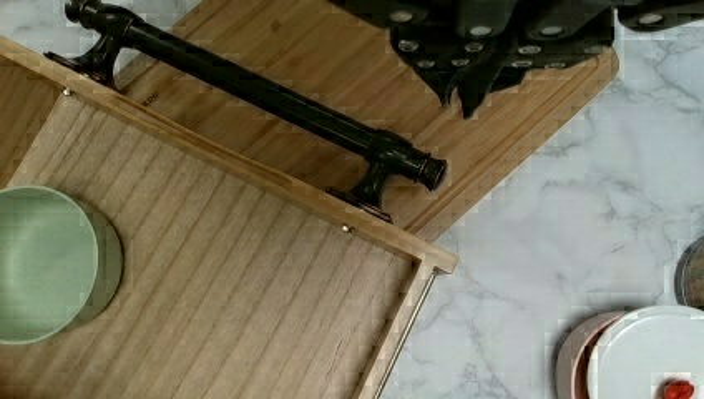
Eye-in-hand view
Q1. Find the cutting board. Give the pixel, then the depth in m.
A1. [513, 125], 0.439 metres

Q2. Do you have the green bowl in sight?
A2. yep

Q3. Find a black bar handle. Give the pixel, then the depth in m.
A3. [274, 107], 0.373 metres

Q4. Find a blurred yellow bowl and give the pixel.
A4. There isn't a blurred yellow bowl in this view.

